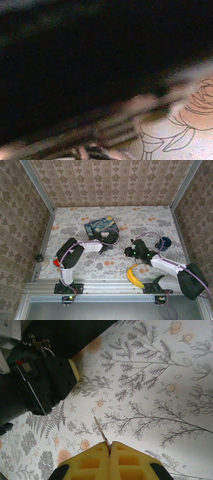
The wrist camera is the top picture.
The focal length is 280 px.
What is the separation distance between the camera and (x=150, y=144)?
0.101m

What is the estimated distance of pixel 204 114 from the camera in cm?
10.6

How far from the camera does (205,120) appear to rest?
0.348 feet

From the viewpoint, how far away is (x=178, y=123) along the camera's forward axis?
104 mm

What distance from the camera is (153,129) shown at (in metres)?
0.103

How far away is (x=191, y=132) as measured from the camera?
4.11 inches

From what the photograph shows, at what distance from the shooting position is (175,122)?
104mm
